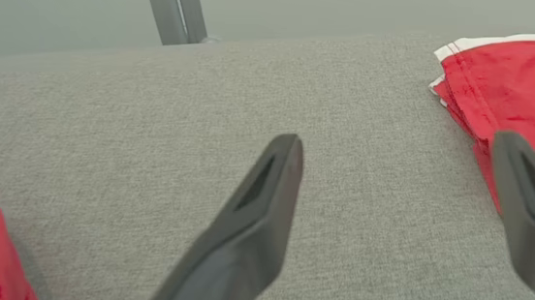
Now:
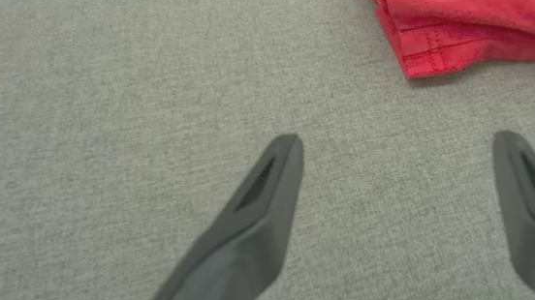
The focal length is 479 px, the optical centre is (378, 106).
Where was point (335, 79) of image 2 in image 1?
[437, 207]
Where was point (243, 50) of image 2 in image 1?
[359, 170]
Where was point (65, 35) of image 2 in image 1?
[212, 137]
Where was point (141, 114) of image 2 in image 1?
hidden
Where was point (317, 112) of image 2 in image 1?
[422, 236]
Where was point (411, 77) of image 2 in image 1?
[504, 215]
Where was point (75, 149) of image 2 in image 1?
hidden
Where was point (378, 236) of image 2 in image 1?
out of view
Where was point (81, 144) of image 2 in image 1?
hidden
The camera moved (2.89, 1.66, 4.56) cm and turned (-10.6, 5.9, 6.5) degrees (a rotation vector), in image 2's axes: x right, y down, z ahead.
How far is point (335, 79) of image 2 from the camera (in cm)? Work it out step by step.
Same point in image 1: (437, 207)
Lens distortion: small
Corrected for the turn = (437, 207) rotated by (10.6, -5.9, -6.5) degrees = (392, 112)
Parallax in x = 392 - 335 = 57 px
Pixels from centre = 392 - 378 = 14 px
Depth = (focal length * move right - pixels from centre * move ahead) / parallax = (479 * 2.89 - 14 * 4.56) / 57 = (1384.31 - 63.84) / 57 = 1320.47 / 57 = 23.2 cm
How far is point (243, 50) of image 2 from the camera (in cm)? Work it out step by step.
Same point in image 1: (359, 170)
Lens distortion: small
Corrected for the turn = (359, 170) rotated by (10.6, -5.9, -6.5) degrees = (312, 86)
Parallax in x = 312 - 243 = 69 px
Pixels from centre = 312 - 378 = -66 px
Depth = (focal length * move right - pixels from centre * move ahead) / parallax = (479 * 2.89 - (-66) * 4.56) / 69 = (1384.31 - (-300.96)) / 69 = 1685.27 / 69 = 24.4 cm
